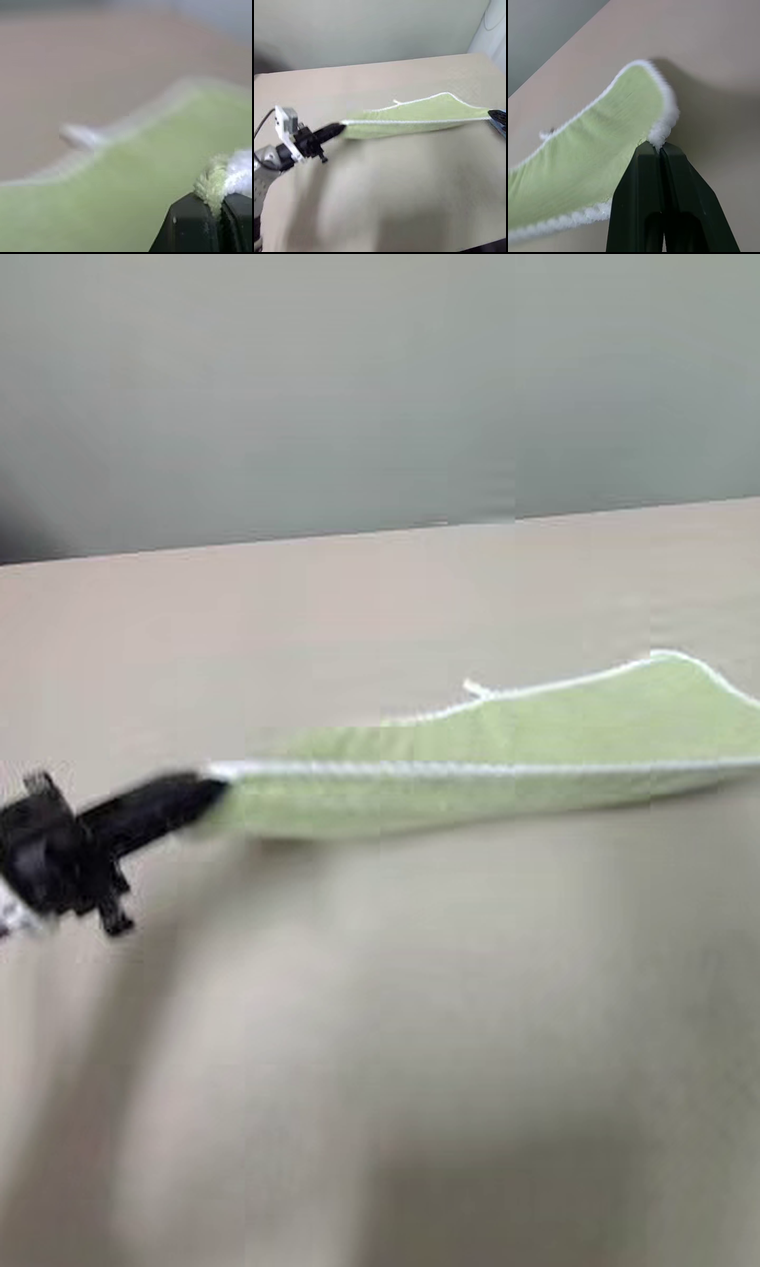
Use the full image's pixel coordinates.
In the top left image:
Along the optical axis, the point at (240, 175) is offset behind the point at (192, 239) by 2.9 cm.
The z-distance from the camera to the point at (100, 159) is 35.9 cm.
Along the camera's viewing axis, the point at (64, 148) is 37.2 cm out.
